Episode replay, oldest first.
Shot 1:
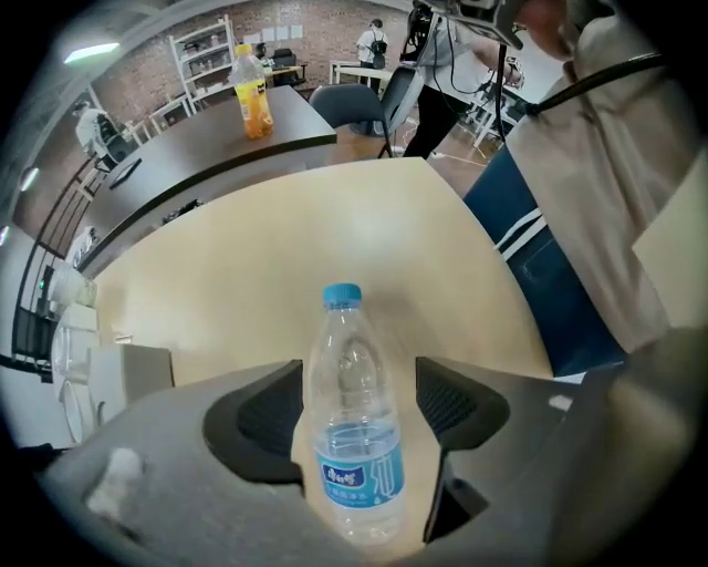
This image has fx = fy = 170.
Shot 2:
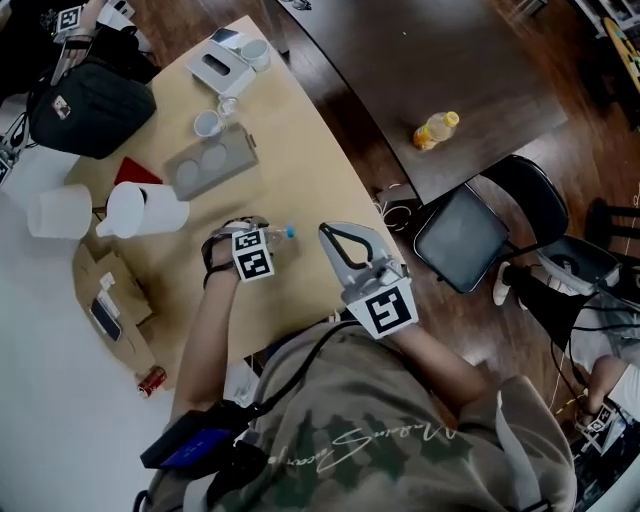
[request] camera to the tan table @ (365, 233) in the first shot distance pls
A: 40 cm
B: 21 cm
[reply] B
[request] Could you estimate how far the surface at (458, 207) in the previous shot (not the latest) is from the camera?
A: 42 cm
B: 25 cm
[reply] B
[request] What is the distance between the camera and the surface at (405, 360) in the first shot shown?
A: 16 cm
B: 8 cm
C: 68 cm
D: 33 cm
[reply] A
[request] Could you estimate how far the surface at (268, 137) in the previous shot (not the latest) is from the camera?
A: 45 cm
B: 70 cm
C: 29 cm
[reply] C
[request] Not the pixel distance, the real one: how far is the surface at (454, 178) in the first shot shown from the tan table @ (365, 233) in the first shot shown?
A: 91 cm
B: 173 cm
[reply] B
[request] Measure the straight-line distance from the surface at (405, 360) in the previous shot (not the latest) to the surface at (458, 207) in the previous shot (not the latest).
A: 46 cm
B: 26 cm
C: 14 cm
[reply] B
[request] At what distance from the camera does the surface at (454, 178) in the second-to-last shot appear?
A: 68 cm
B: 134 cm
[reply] B
